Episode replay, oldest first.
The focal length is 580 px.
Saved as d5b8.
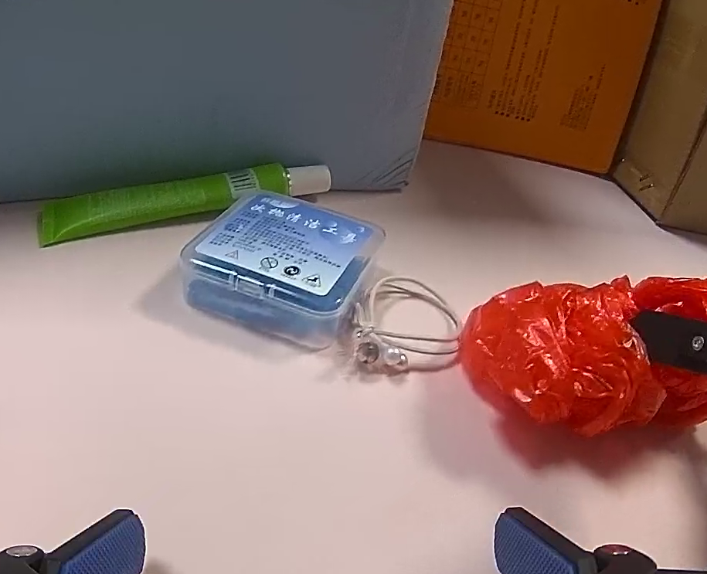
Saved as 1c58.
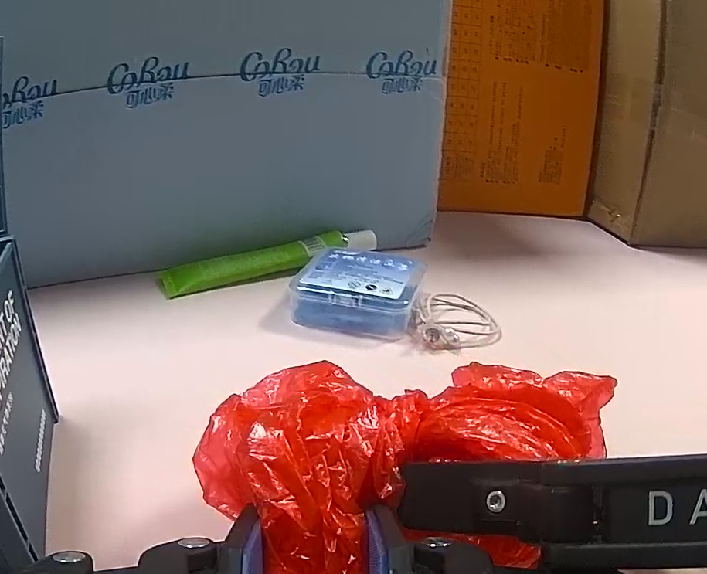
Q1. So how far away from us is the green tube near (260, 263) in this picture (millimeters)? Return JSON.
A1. {"answer_mm": 392}

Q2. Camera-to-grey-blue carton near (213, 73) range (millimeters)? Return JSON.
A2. {"answer_mm": 355}

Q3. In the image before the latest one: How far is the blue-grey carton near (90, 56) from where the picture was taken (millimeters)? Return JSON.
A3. {"answer_mm": 249}

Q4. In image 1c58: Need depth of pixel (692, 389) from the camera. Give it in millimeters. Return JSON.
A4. {"answer_mm": 298}

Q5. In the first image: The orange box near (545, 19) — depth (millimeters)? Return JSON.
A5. {"answer_mm": 387}

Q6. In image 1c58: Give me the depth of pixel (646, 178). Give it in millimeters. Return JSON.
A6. {"answer_mm": 490}

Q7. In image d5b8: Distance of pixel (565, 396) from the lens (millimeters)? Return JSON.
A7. {"answer_mm": 184}

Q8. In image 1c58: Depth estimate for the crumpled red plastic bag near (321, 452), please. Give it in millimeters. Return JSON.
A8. {"answer_mm": 139}

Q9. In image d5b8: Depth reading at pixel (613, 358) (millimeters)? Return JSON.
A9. {"answer_mm": 184}

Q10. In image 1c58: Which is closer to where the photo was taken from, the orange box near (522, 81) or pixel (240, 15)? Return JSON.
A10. {"answer": "pixel (240, 15)"}

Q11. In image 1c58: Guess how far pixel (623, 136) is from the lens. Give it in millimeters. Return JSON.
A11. {"answer_mm": 511}

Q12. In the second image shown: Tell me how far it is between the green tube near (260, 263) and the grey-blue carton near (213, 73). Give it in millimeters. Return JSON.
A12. {"answer_mm": 134}

